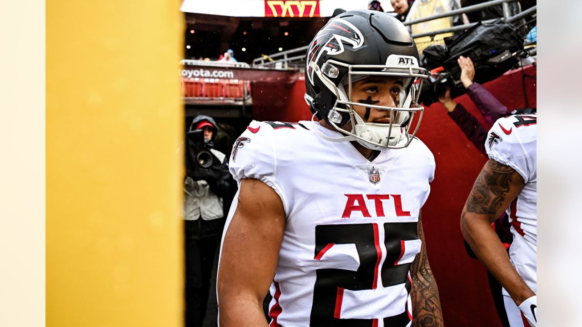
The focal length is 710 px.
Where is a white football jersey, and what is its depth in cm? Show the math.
Pixel: (522, 209)
Endpoints: (513, 115), (534, 291)
Apparent span = sqrt((534 - 513)**2 + (291 - 115)**2) = 177 px
Physical span ~ 50.2 cm
Depth = focal length * physical span / apparent span = 710 * 50.2 / 177 = 201.4 cm
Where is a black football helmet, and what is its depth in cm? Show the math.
Pixel: (359, 61)
Endpoints: (345, 12), (384, 148)
Apparent span = sqrt((384 - 345)**2 + (148 - 12)**2) = 141 px
Physical span ~ 33.9 cm
Depth = focal length * physical span / apparent span = 710 * 33.9 / 141 = 170.7 cm
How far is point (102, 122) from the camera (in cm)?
146.8
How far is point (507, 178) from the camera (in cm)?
200.1
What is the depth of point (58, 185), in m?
1.465
